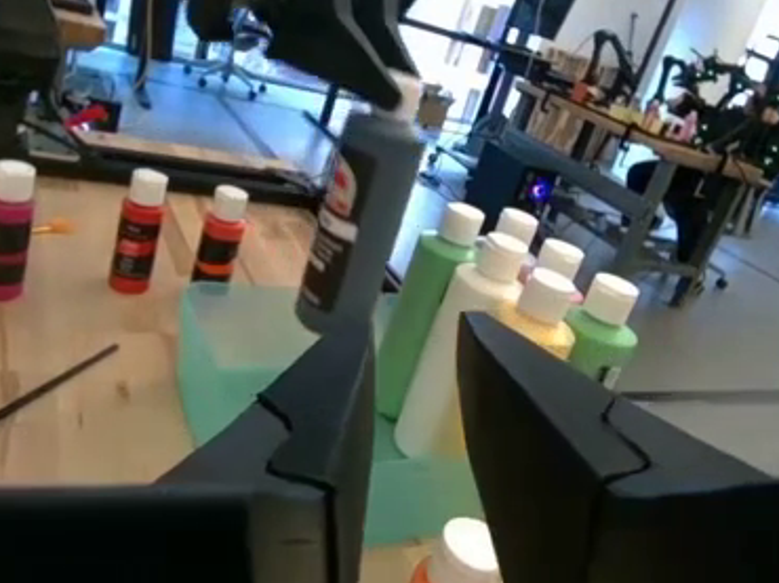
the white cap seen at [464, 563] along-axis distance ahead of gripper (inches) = 4
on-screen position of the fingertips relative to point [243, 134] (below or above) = below
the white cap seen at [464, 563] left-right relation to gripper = right
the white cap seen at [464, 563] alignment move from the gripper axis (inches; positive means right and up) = (1, -6)
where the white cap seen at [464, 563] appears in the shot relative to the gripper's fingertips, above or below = below
